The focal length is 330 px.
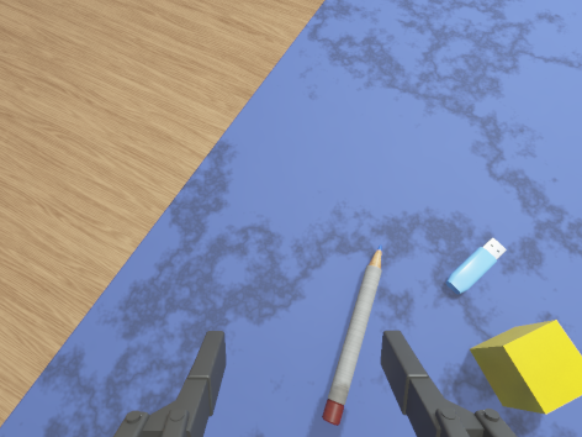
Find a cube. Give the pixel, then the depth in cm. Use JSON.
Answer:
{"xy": [534, 367], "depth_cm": 17.2}

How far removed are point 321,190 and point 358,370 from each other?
0.430 ft

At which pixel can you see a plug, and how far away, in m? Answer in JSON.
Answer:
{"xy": [475, 267], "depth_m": 0.224}

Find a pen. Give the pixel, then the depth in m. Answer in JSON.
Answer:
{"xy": [353, 342], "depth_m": 0.199}

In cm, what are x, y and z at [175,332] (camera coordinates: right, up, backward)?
(-7.6, -7.6, -21.1)

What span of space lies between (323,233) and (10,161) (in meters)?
1.17

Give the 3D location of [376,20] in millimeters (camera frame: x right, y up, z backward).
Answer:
(85, 193, -339)

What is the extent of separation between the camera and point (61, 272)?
85.6 centimetres

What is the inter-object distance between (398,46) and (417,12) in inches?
2.06

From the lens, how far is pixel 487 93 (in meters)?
0.30

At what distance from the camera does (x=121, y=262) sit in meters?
0.87

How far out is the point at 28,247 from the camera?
0.88m

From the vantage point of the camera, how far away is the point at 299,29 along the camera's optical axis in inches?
49.38

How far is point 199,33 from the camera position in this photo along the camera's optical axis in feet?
4.06

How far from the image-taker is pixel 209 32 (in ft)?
4.07

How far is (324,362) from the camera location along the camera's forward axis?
0.20 metres
